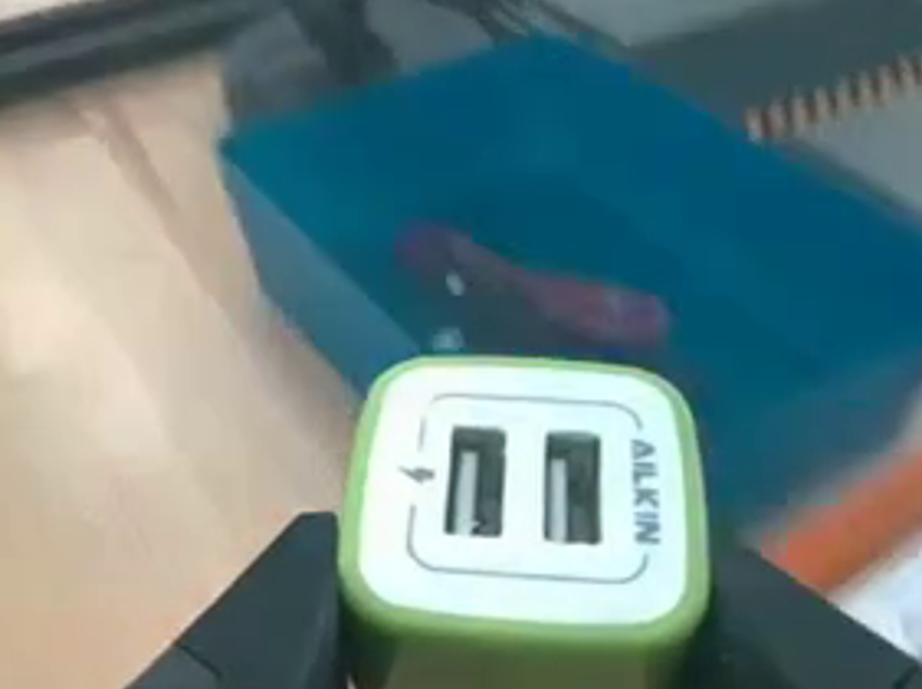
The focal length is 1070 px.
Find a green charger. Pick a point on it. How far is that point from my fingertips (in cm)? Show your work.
Where the fingertips would meet: pixel (523, 585), depth ≈ 10.9 cm
Green charger: pixel (526, 559), depth ≈ 9.1 cm
Ahead = object depth − fingertip depth = 9.1 − 10.9 = -1.8 cm
Right of the fingertips ≈ -0.1 cm
Down from the fingertips ≈ -0.5 cm
Total distance = √(ahead² + right² + down²) = √((-1.8)² + (-0.1)² + (-0.5)²) = 1.9 cm
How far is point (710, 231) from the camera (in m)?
0.471
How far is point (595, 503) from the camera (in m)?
0.095
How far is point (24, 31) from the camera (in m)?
0.656
